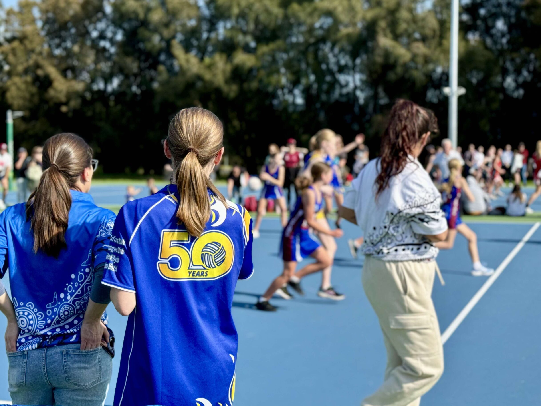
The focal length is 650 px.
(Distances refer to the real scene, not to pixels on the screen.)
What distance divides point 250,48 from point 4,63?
18.1m

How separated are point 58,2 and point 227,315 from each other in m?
47.3

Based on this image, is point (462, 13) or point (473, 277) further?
point (462, 13)

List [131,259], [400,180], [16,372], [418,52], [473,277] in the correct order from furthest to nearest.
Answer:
1. [418,52]
2. [473,277]
3. [400,180]
4. [16,372]
5. [131,259]

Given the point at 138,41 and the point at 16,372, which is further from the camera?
the point at 138,41

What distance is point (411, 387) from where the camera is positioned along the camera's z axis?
3379mm

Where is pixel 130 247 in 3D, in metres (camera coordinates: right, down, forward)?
(-0.44, 0.14, 2.03)

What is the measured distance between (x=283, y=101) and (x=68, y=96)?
48.1 ft

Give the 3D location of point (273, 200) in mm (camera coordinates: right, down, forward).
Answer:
(88, -74, 17157)

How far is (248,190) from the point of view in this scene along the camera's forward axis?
82.4 ft

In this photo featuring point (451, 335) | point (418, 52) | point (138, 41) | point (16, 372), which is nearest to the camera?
point (16, 372)

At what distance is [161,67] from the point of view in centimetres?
4090

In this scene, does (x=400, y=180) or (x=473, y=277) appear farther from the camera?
(x=473, y=277)

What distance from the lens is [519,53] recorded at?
37901 mm

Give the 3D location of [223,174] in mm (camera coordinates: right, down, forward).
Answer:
(-2864, -1744, 39546)

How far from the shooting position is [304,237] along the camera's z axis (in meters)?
6.81

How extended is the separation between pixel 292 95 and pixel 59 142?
38.3 m

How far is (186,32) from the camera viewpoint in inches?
1618

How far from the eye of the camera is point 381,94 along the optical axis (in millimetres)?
38447

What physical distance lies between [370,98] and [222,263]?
3773cm

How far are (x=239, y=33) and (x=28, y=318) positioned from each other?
127 feet

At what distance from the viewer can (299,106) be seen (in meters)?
40.2

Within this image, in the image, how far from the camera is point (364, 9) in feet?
121
